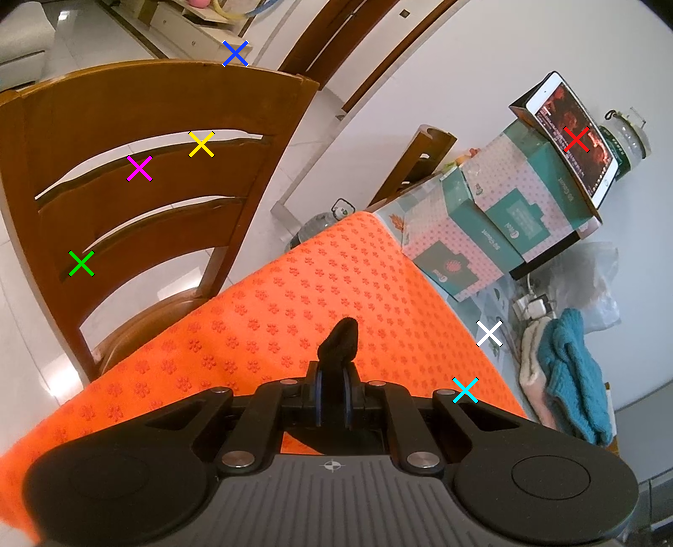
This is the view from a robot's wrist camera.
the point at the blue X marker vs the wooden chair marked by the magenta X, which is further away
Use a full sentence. Seen from the camera, of the point at the blue X marker and the wooden chair marked by the magenta X the further one is the point at the blue X marker.
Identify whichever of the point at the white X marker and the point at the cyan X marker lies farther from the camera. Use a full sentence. Between the point at the white X marker and the point at the cyan X marker, the more distant from the lens is the point at the white X marker.
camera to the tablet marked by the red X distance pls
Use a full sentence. The tablet marked by the red X is at a depth of 335 mm.
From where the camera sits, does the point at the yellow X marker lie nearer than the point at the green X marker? no
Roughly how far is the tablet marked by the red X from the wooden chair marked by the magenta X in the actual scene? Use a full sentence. The estimated distance from the wooden chair marked by the magenta X to the tablet marked by the red X is 618 mm.
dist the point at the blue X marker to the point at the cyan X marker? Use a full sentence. As the crow flies, the point at the blue X marker to the point at the cyan X marker is 2660 mm.
